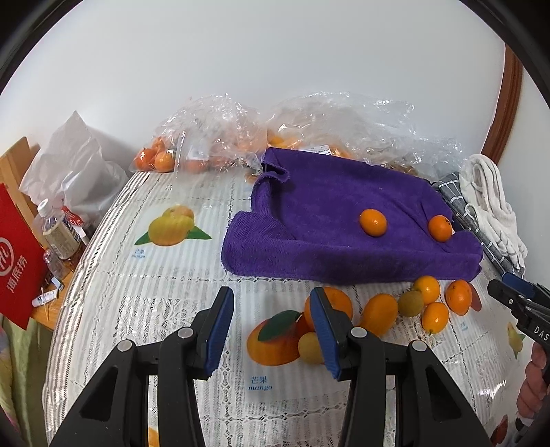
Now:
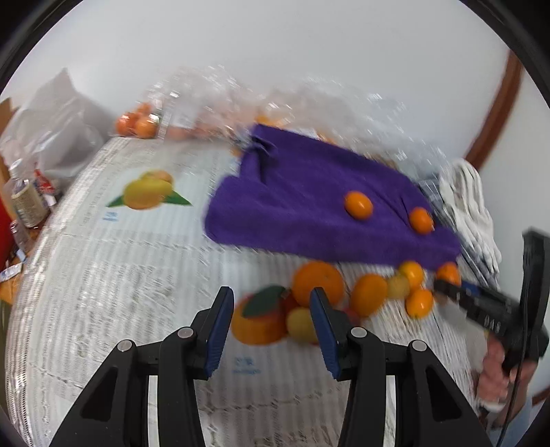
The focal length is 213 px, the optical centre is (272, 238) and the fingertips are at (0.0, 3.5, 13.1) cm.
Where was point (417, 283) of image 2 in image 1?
[432, 298]
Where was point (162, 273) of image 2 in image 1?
[187, 304]
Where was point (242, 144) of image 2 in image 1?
[255, 171]
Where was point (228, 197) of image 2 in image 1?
[240, 233]
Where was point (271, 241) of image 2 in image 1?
[285, 270]
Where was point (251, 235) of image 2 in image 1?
[266, 266]
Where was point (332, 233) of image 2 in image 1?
[342, 257]
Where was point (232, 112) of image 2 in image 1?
[243, 139]
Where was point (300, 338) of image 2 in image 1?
[311, 359]
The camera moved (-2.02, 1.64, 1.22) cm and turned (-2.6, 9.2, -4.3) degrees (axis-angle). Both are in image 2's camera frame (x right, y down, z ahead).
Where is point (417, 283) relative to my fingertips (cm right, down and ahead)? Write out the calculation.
In image 1: (432, 298)
Lens distortion: too large to triangulate
Estimated depth ≈ 18.1 cm
Right of the camera ≈ 15.0 cm
Down from the camera ≈ 4.7 cm
Offset = (right, down, depth) - fingertips = (15.0, 4.7, 18.1) - (0.0, 3.5, 13.1) = (15.0, 1.2, 5.0) cm
Would closing now pinch that exact spot? no
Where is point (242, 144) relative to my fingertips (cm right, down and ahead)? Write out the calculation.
In image 1: (255, 171)
Lens distortion: too large to triangulate
Estimated depth ≈ 26.1 cm
Right of the camera ≈ -4.1 cm
Down from the camera ≈ -12.4 cm
Offset = (right, down, depth) - fingertips = (-4.1, -12.4, 26.1) - (0.0, 3.5, 13.1) = (-4.1, -15.9, 13.0) cm
Would closing now pinch that exact spot? no
